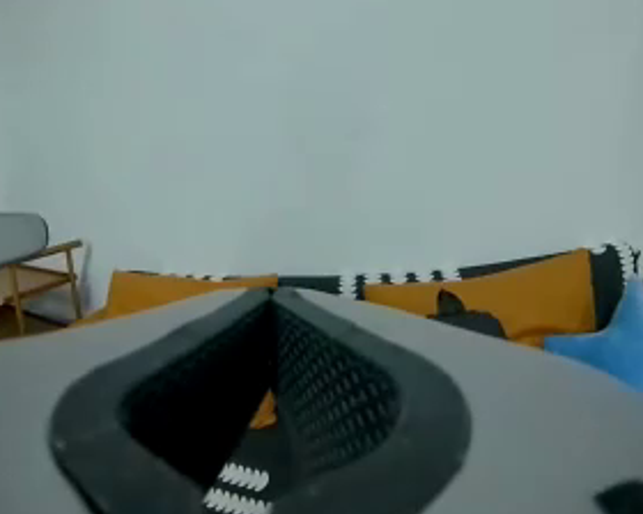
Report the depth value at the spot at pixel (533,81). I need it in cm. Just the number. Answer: 71.0
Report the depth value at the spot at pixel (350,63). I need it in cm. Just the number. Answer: 76.9
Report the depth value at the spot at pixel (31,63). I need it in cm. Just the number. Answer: 92.2
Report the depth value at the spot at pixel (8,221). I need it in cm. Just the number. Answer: 13.2
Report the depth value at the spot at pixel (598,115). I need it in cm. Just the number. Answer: 71.1
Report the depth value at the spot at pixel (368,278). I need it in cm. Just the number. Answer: 94.5
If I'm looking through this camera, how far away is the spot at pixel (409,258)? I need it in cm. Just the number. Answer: 92.5
